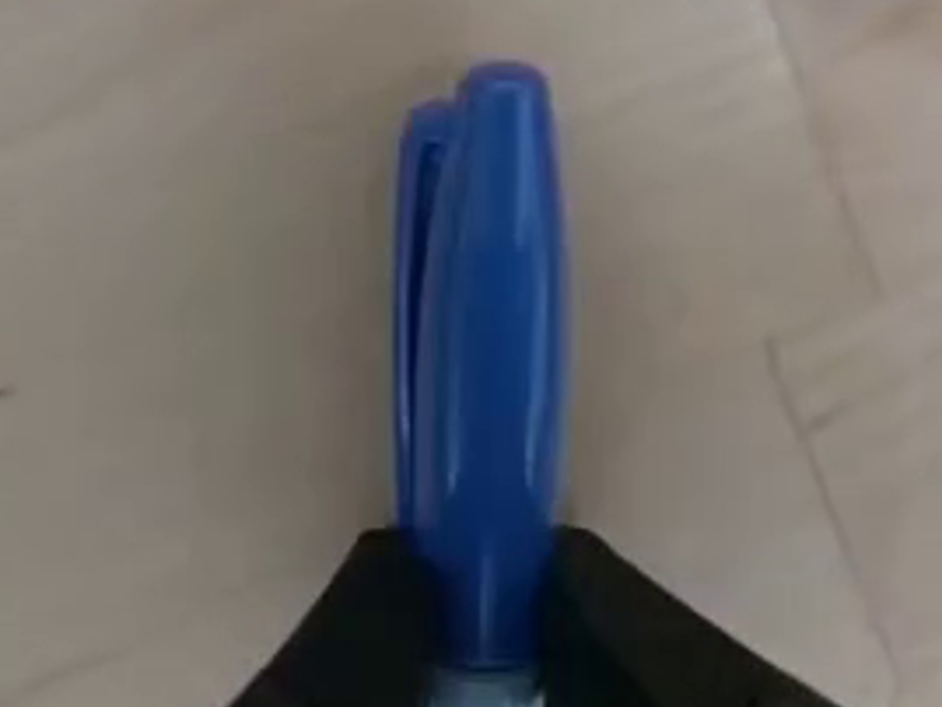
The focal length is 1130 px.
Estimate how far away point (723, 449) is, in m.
0.125
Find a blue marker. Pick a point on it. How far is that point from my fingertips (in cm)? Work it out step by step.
Where the fingertips would meet: pixel (471, 572), depth ≈ 10.9 cm
Blue marker: pixel (478, 176), depth ≈ 9.5 cm
Forward = object depth − fingertip depth = 9.5 − 10.9 = -1.4 cm
Right of the fingertips ≈ -0.1 cm
Down from the fingertips ≈ -3.6 cm
Distance = √(forward² + right² + down²) = √((-1.4)² + (-0.1)² + (-3.6)²) = 3.9 cm
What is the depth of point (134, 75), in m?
0.108
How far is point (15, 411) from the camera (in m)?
0.118
